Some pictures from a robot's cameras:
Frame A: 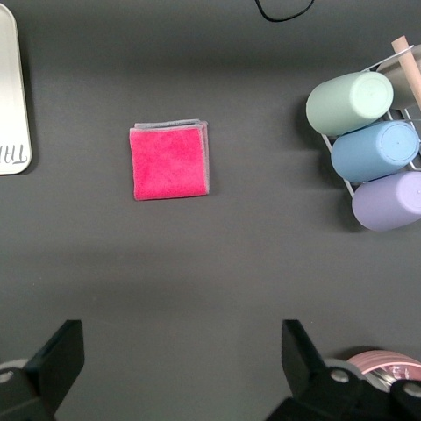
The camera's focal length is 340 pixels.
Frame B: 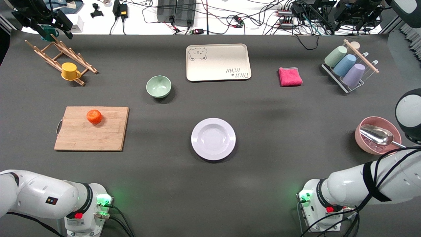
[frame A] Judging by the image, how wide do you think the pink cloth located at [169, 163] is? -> Roughly 4.8in
